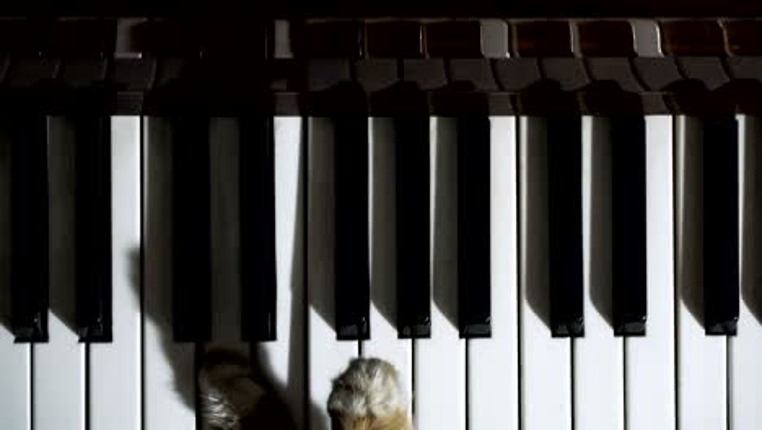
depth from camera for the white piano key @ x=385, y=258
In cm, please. 65.0 cm
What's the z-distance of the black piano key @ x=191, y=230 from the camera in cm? 64.1 cm
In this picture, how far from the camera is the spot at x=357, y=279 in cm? 64.5 cm
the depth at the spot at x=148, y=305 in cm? 64.8 cm
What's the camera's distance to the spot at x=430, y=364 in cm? 65.7 cm
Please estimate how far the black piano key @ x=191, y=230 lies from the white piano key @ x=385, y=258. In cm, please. 8.4 cm
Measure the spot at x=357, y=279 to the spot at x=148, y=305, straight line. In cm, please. 9.1 cm
